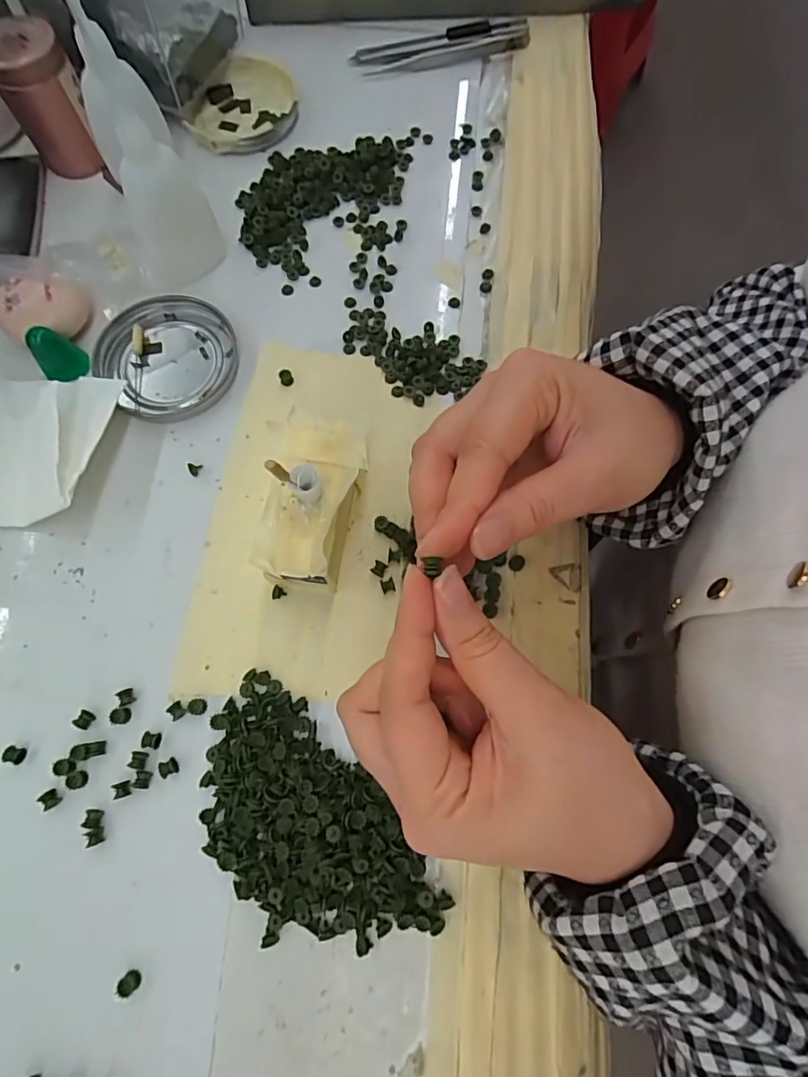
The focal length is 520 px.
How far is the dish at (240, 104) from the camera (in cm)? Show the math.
Opposite edges: (186, 111), (297, 110)
True size ≈ 7.7 cm
Size in pixels = √((297 - 186)² + (111 - 110)²) = 111 px
Depth = focal length · true size / size in pixels = 520 · 7.7 / 111 = 36.1 cm
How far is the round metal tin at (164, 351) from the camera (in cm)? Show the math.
Opposite edges: (91, 358), (238, 358)
True size ≈ 8.5 cm
Size in pixels = 238 - 91 = 147 px
Depth = focal length · true size / size in pixels = 520 · 8.5 / 147 = 30.1 cm
